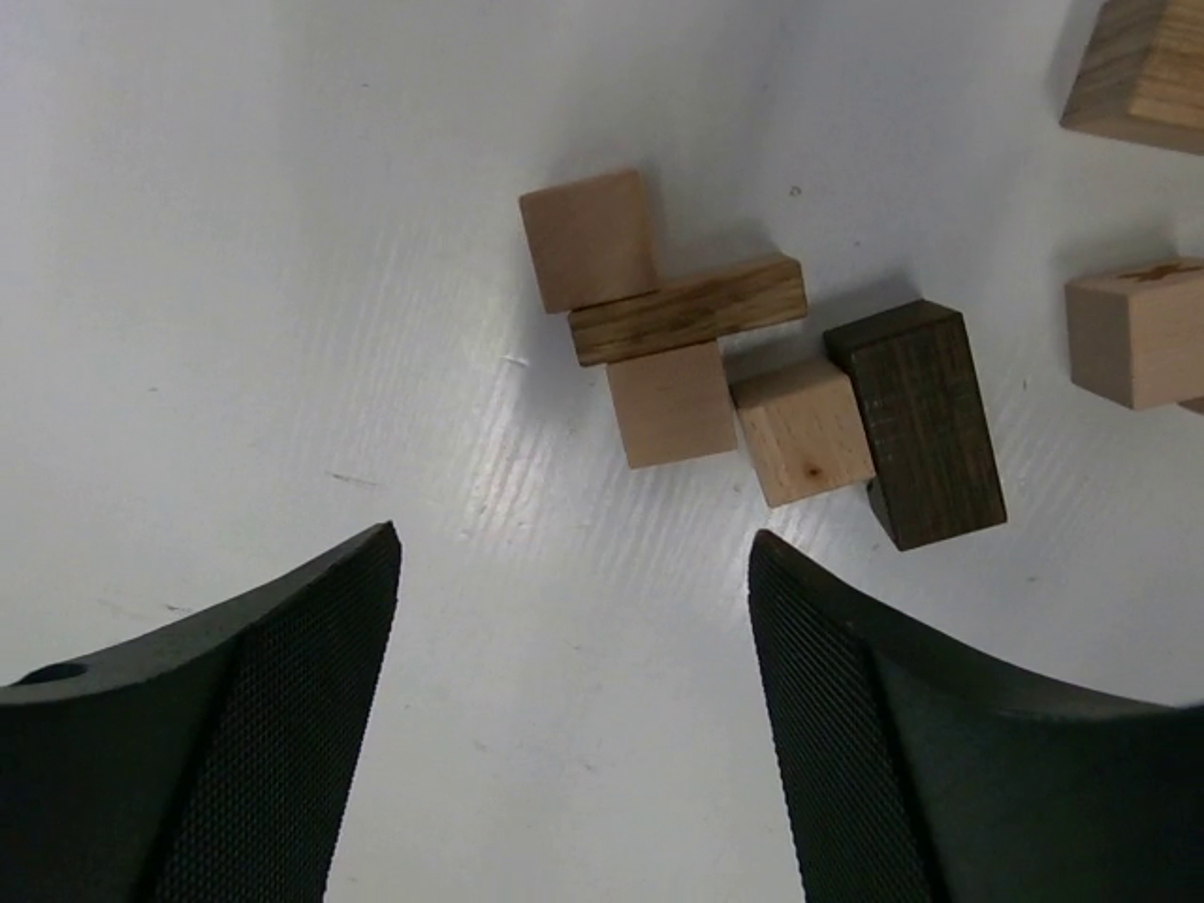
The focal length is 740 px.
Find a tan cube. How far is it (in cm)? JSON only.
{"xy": [800, 418], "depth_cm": 18.9}
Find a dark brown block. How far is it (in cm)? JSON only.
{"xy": [905, 358], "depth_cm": 18.3}
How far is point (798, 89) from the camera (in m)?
0.193
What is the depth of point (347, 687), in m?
0.119
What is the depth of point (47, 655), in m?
0.277
